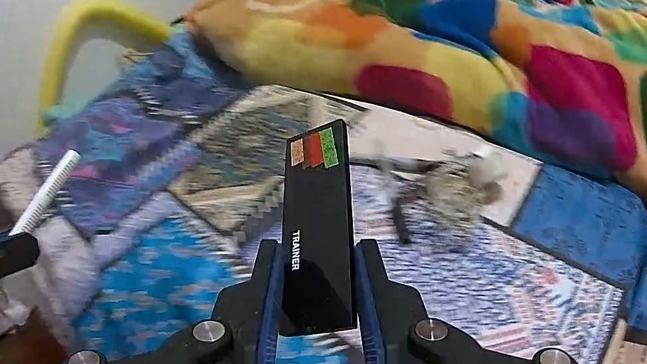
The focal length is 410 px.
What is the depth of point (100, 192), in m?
0.459
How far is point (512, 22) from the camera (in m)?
0.496
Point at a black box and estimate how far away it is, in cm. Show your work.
Location: (318, 204)
Opposite edges: (282, 229), (352, 225)
Apparent size = √((352 - 282)² + (229 - 225)²) = 70 px
Real size ≈ 2.3 cm
Depth = focal length × real size / apparent size = 410 × 2.3 / 70 = 13.5 cm
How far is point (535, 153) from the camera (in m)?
0.444
